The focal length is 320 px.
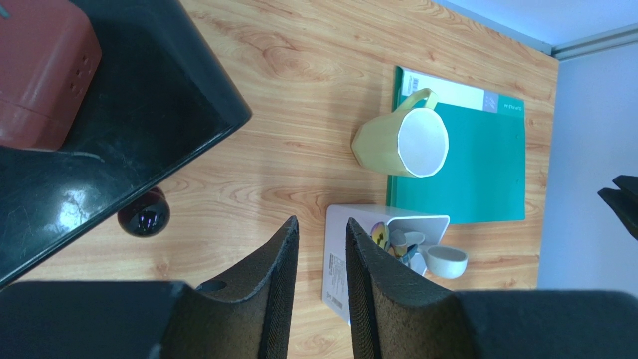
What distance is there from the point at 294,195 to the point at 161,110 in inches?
10.23

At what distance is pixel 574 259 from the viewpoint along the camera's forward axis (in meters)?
0.708

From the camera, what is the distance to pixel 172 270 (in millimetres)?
363

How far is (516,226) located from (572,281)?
0.192 meters

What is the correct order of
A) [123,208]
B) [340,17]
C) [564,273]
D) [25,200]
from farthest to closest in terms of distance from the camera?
1. [564,273]
2. [340,17]
3. [123,208]
4. [25,200]

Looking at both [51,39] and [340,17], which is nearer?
[51,39]

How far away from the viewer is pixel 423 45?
52.4 cm

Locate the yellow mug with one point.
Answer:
(405, 142)

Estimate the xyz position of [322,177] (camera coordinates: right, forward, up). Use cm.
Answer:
(-0.1, 44.9, 0.7)

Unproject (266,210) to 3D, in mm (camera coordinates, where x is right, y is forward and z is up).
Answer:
(-72, 413, -35)

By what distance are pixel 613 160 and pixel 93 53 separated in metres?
0.873

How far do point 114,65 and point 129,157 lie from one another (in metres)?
0.049

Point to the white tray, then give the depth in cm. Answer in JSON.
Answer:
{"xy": [337, 250], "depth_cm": 42.7}

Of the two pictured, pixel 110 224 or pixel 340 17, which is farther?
pixel 340 17

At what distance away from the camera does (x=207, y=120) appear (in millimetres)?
196

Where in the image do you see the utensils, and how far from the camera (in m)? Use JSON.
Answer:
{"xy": [397, 241], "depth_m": 0.348}

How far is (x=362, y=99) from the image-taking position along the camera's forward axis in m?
0.473

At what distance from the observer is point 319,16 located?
1.414 ft

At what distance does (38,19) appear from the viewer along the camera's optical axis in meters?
0.111

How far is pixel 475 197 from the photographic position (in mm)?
572
